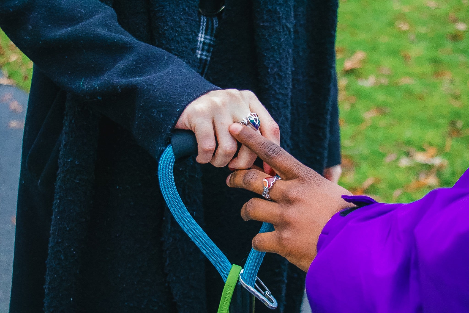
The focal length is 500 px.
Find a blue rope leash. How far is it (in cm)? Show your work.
Location: (199, 231)
Edges: (158, 167), (253, 286)
Span in pixels = sqrt((253 - 158)^2 + (286 - 167)^2) = 152 px
Physical span: about 13.5 cm
Distance from the camera = focal length * physical span / span in pixels = 500 * 13.5 / 152 = 44.4 cm
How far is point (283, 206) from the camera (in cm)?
42.0
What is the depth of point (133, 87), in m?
0.427
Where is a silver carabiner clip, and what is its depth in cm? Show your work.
Location: (260, 292)
Edges: (239, 273), (276, 306)
Span in pixels = sqrt((276 - 239)^2 + (306 - 273)^2) = 50 px
Physical span: about 4.6 cm
Distance from the camera = focal length * physical span / span in pixels = 500 * 4.6 / 50 = 46.0 cm
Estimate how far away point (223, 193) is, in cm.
54.8
